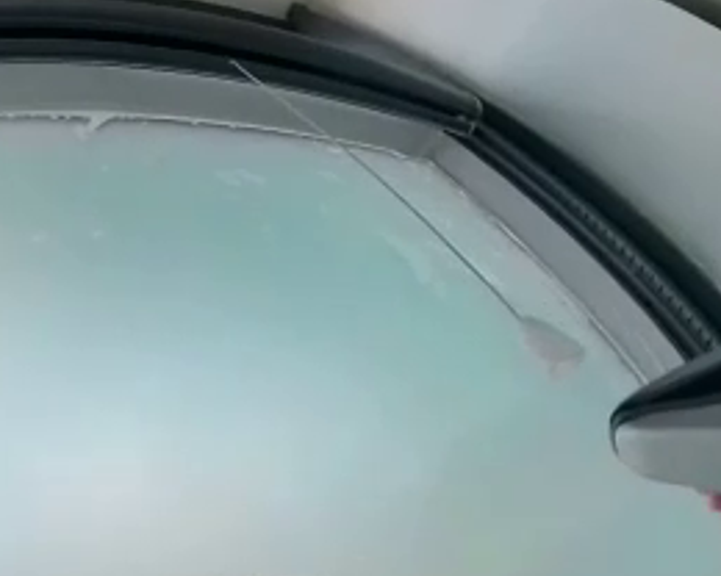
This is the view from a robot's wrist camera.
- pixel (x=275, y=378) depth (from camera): 20.8 cm
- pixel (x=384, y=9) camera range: 85.7 cm
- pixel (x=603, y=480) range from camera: 26.9 cm
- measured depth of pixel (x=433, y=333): 30.6 cm
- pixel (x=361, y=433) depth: 20.5 cm
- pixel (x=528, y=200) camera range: 54.8 cm
